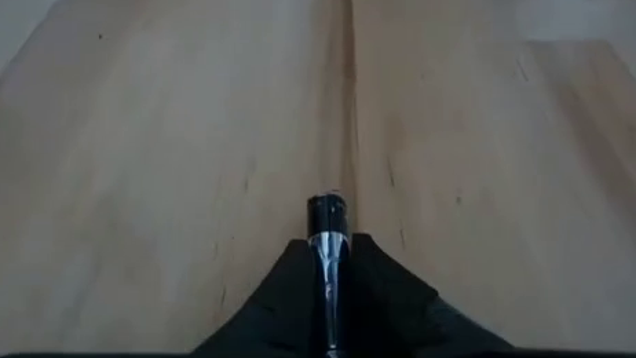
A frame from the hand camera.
[INFO] range delta the surface at 464,44 minus the slim battery seen at 326,256: 64 millimetres
[INFO] the surface at 234,157 depth value: 136 millimetres
[INFO] closer to camera (the surface at 269,216 vs the surface at 635,81): The surface at 269,216
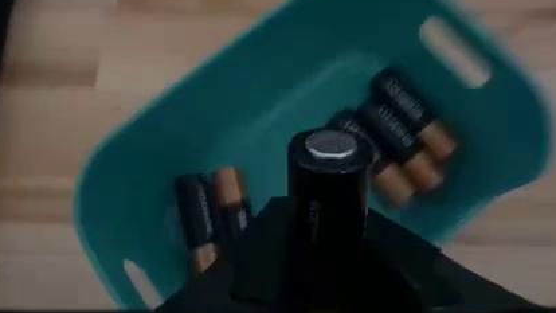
[INFO] range delta the surface at 365,45 minus the surface at 194,81: 43 millimetres
[INFO] the dark battery seen at 325,183 depth value: 69 millimetres
[INFO] closer to camera (the surface at 145,124 vs the surface at 188,43): The surface at 145,124
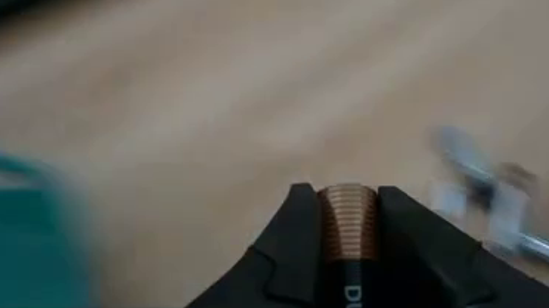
[INFO] the copper-topped battery seen at 349,223 depth value: 89 millimetres
[INFO] closer to camera (the surface at 357,68 vs the surface at 425,248): The surface at 425,248
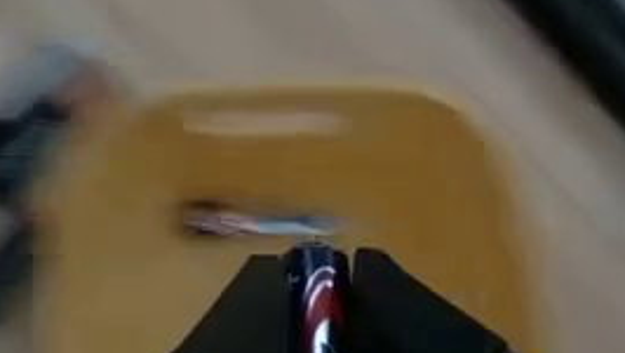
[INFO] the surface at 245,285 depth value: 95 millimetres
[INFO] closer to camera (the surface at 189,191 vs the surface at 311,85): The surface at 311,85
